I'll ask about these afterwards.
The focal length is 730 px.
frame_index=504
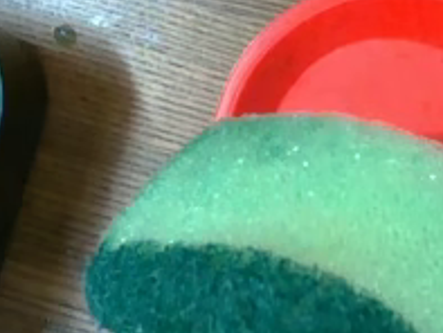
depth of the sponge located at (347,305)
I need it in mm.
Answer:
In camera coordinates, the sponge located at (347,305) has a depth of 62 mm.
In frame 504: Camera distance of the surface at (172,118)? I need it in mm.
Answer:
The depth of the surface at (172,118) is 217 mm.
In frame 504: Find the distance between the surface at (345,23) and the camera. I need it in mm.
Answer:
By my estimate, the surface at (345,23) is 193 mm from the camera.
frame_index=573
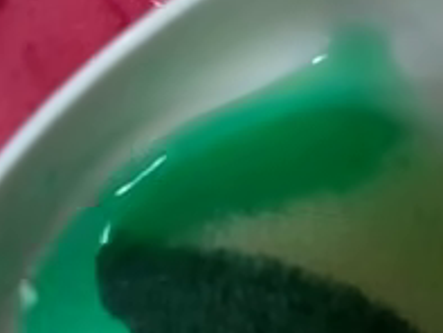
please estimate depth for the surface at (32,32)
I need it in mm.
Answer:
The range from the camera to the surface at (32,32) is 88 mm.
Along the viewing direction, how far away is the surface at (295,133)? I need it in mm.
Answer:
The picture puts the surface at (295,133) at a depth of 85 mm.
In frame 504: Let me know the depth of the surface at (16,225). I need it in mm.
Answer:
The picture puts the surface at (16,225) at a depth of 230 mm.
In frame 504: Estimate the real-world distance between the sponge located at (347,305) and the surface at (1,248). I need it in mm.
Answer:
A string stretched from the sponge located at (347,305) to the surface at (1,248) would measure 178 mm.
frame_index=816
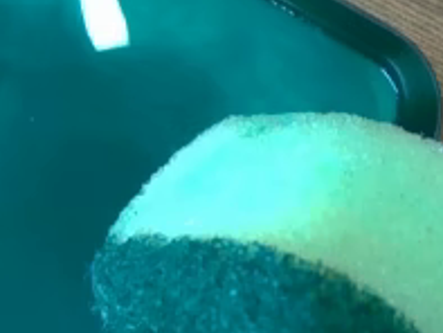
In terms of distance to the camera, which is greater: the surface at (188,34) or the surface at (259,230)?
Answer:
Comparing the surface at (259,230) and the surface at (188,34), the more distant object is the surface at (188,34).
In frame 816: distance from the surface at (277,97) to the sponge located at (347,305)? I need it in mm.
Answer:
The direct distance between the surface at (277,97) and the sponge located at (347,305) works out to 185 mm.
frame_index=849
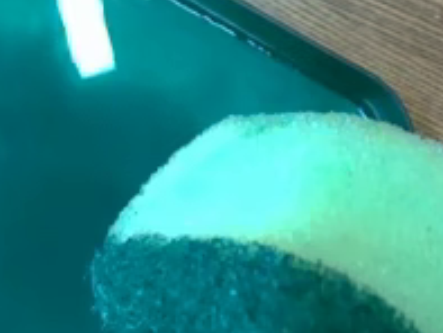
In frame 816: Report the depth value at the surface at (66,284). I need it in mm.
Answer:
The camera sees the surface at (66,284) at a depth of 262 mm.
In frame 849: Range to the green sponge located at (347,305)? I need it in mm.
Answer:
The green sponge located at (347,305) is at a depth of 62 mm.
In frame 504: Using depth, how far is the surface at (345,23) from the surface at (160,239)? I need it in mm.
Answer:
The estimated distance from the surface at (160,239) to the surface at (345,23) is 134 mm.
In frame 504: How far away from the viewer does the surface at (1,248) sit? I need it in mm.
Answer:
The distance from the camera to the surface at (1,248) is 224 mm.
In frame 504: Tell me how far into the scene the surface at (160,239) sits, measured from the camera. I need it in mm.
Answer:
The surface at (160,239) has a depth from the camera of 74 mm.
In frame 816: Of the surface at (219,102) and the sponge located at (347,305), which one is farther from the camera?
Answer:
Of the sponge located at (347,305) and the surface at (219,102), the one farther from the camera is the surface at (219,102).
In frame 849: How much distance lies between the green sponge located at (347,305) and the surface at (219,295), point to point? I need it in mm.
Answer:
Measured in 3D, the distance from the green sponge located at (347,305) to the surface at (219,295) is 14 mm.
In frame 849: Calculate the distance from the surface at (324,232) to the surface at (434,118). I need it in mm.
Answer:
The distance of the surface at (324,232) from the surface at (434,118) is about 190 mm.
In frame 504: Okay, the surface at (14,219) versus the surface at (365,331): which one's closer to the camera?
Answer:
Looking at the surface at (14,219) and the surface at (365,331), what sits nearer the lens is the surface at (365,331).
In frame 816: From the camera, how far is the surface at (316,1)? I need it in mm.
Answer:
Looking through the camera, the surface at (316,1) is about 218 mm away.
